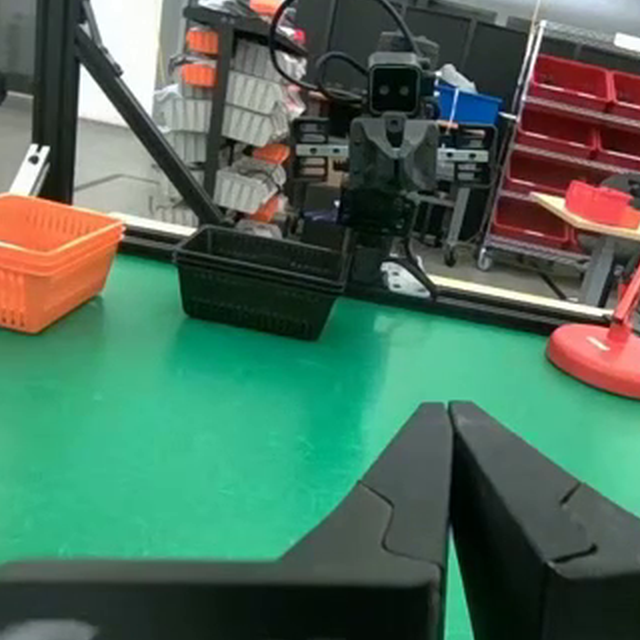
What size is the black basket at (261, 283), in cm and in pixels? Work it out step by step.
Physical size ≈ 13.6 cm
Edges: (179, 266), (334, 297)
Apparent size = √((334 − 179)² + (297 − 266)²) = 158 px
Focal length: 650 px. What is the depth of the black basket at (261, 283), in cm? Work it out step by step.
Depth = focal length × physical size / apparent size = 650 × 13.6 / 158 = 55.9 cm
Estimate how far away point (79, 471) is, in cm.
34.9
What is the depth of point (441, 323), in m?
0.702
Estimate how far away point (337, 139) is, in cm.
57.6
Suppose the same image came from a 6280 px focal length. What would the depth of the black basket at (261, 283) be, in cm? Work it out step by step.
Depth = focal length × physical size / apparent size = 6280 × 13.6 / 158 = 540.6 cm
